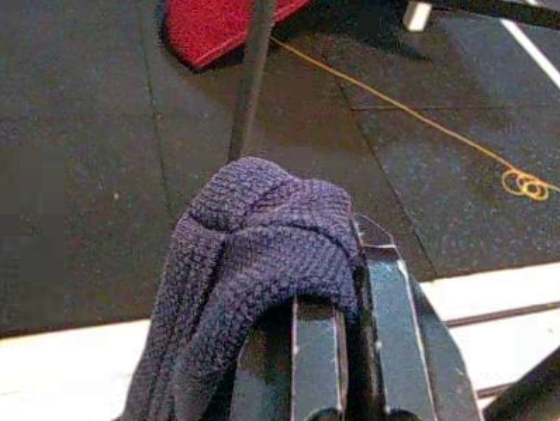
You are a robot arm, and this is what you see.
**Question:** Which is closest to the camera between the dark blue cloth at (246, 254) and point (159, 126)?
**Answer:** The dark blue cloth at (246, 254) is nearer.

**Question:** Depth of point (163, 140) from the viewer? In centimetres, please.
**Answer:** Roughly 113 centimetres.

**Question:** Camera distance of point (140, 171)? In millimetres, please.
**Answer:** The camera is 1068 millimetres from point (140, 171).

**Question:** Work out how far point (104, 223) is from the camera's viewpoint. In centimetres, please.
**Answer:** Roughly 98 centimetres from the viewpoint.

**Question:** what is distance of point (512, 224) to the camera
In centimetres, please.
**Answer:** 119 centimetres, roughly.

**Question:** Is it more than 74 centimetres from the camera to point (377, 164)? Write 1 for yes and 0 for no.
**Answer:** 1

